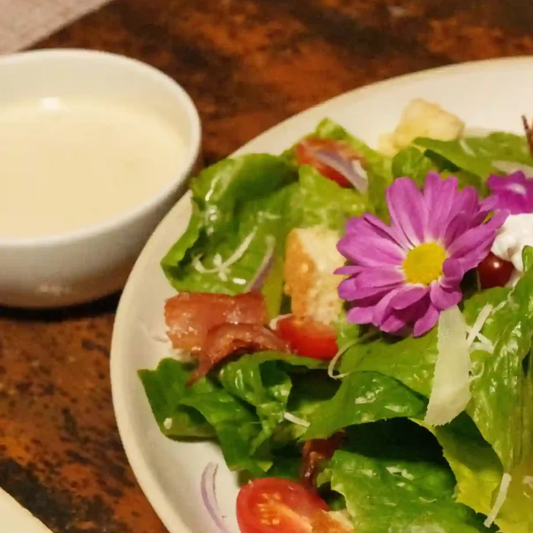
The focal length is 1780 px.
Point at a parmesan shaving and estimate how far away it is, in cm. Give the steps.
Position in the image: (449, 371)
Endpoints: (439, 427), (456, 306)
Size in pixels = √((456 - 439)² + (427 - 306)²) = 122 px
Actual size ≈ 3.3 cm
Depth = focal length · actual size / size in pixels = 1780 · 3.3 / 122 = 48.1 cm
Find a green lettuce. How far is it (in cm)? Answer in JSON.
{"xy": [521, 359], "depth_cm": 49.6}
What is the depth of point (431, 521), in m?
0.48
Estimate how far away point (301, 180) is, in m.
0.58
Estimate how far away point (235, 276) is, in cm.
56.9
